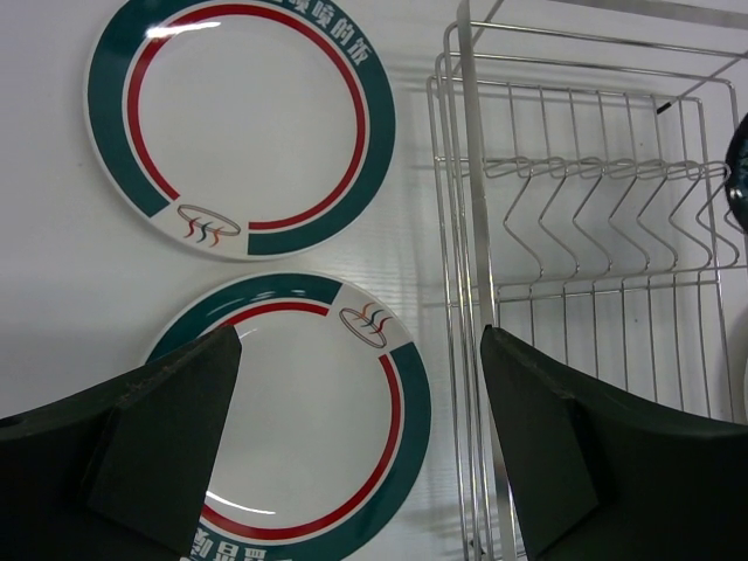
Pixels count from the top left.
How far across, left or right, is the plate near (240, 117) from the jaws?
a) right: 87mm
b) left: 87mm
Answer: b
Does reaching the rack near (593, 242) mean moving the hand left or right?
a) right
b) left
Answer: a
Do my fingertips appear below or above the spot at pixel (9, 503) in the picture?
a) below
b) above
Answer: b
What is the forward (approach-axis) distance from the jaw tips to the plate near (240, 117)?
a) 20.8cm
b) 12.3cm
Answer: a
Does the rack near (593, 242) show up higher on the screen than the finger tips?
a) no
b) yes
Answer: b
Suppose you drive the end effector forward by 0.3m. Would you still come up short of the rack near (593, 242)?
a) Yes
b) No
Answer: b
